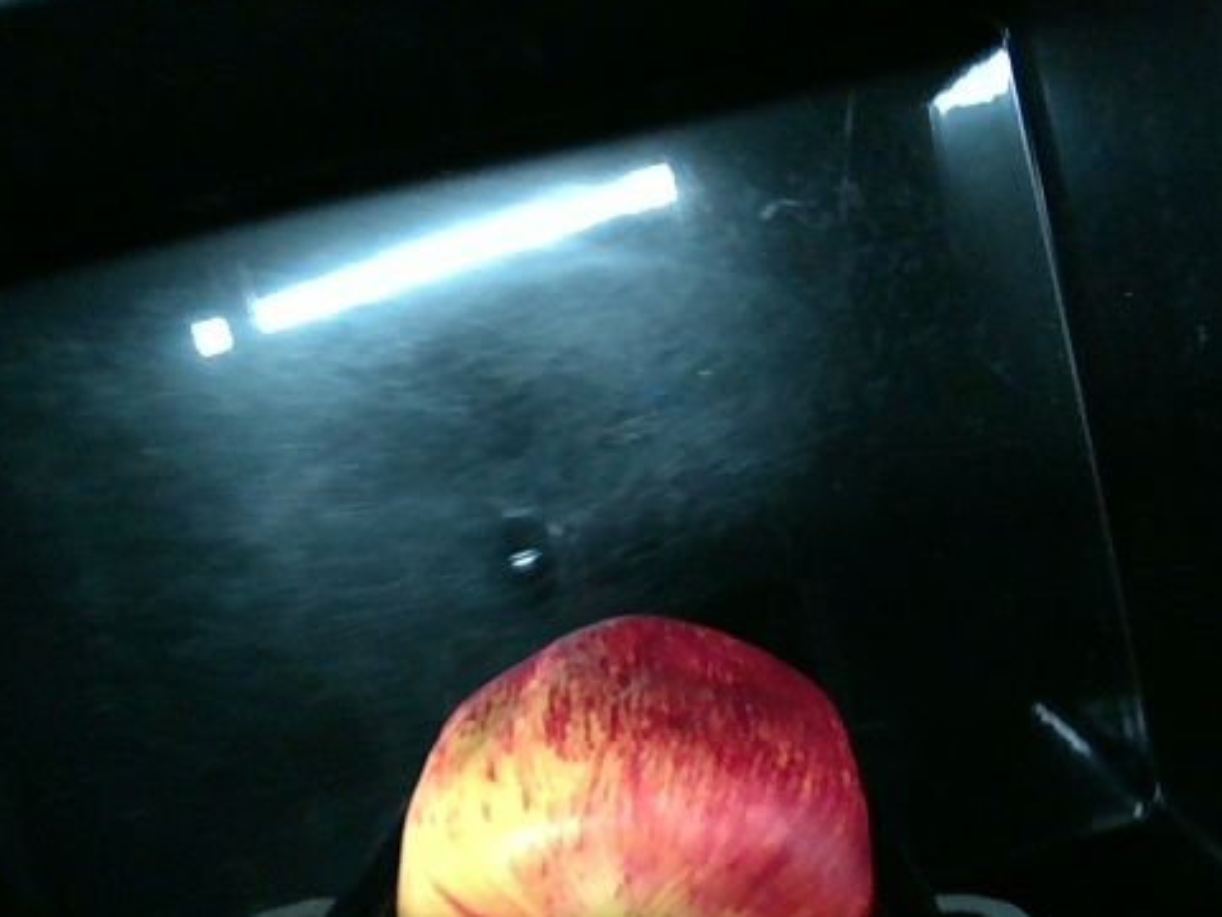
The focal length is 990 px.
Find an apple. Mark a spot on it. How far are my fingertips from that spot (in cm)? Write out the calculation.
Where the fingertips would meet: pixel (651, 840), depth: about 16.4 cm
Apple: pixel (632, 844), depth: about 11.6 cm
Forward = object depth - fingertip depth = 11.6 - 16.4 = -4.8 cm
Right of the fingertips: about 0.1 cm
Down from the fingertips: about -1.8 cm
Total distance = sqrt(forward^2 + right^2 + down^2) = sqrt((-4.8)^2 + 0.1^2 + (-1.8)^2) = 5.1 cm
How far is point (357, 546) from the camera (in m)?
0.251
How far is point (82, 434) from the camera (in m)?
0.245
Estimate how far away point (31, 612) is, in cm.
24.9
